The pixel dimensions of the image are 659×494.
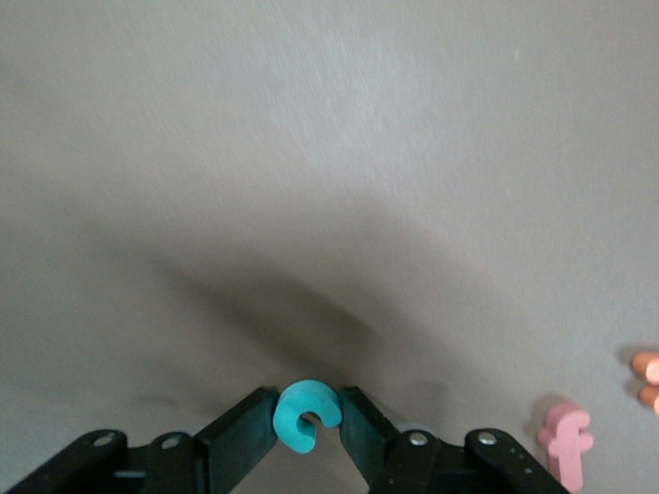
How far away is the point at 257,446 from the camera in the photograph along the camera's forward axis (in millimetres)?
131

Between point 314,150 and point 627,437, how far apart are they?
164 mm

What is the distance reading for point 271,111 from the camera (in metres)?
0.13

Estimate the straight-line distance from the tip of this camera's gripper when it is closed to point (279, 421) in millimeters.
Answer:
26

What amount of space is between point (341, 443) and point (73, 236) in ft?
0.40

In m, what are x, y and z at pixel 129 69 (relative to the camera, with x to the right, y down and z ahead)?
(-0.067, -0.060, 0.131)

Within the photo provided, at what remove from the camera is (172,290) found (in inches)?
5.62

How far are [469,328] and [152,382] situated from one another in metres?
0.12

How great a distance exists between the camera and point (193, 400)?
5.89 inches

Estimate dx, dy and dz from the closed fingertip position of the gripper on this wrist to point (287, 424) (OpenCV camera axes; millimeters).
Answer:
(-5, -2, -25)

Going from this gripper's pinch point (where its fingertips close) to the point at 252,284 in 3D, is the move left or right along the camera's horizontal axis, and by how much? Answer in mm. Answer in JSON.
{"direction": "left", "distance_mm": 18}

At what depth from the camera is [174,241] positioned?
140 mm

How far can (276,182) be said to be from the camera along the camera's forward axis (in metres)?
0.14

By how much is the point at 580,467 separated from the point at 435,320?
8.0 cm

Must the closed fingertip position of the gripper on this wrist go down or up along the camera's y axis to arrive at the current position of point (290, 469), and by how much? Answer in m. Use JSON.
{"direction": "down", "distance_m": 0.023}

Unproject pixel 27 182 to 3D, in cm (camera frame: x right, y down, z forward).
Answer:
(-10.5, -2.4, 13.6)

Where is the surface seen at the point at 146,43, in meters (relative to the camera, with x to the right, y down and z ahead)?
(-0.061, -0.068, 0.129)

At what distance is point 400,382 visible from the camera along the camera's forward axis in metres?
0.15

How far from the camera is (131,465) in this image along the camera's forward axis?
102mm

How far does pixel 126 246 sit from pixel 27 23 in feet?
0.25

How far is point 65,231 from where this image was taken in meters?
0.14

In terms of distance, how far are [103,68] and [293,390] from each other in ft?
0.42
